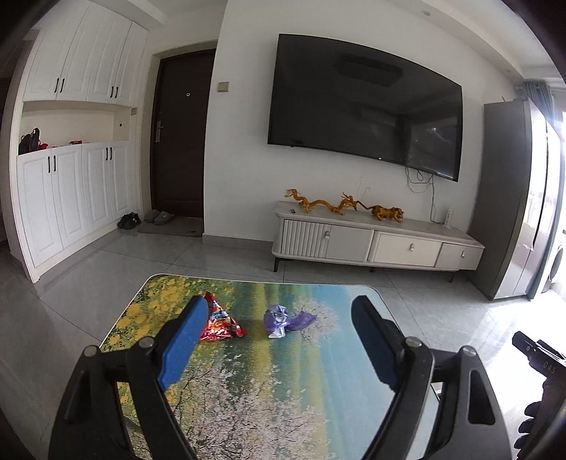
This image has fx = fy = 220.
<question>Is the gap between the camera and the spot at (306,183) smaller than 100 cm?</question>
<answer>No.</answer>
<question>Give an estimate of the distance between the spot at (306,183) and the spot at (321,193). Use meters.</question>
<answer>Around 0.124 m.</answer>
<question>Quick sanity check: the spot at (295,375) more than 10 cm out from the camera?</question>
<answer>Yes.</answer>
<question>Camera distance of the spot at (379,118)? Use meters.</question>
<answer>Around 1.222 m.</answer>
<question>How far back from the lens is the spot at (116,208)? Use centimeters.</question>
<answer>Around 181.6 cm.</answer>
